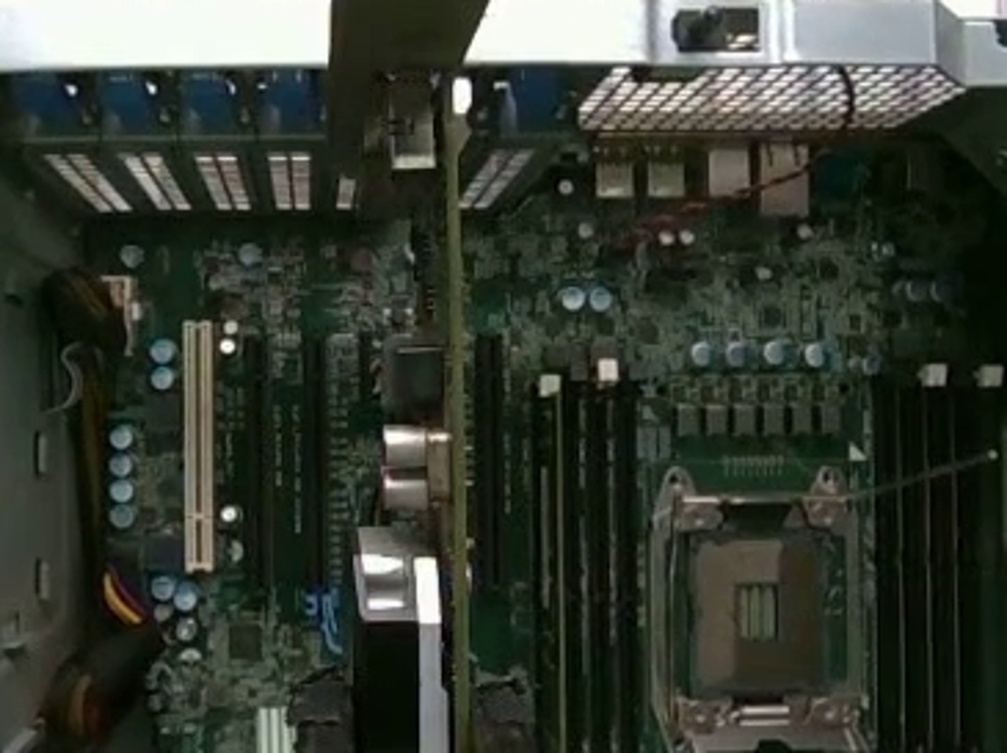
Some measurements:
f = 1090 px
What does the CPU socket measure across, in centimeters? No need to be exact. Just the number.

8

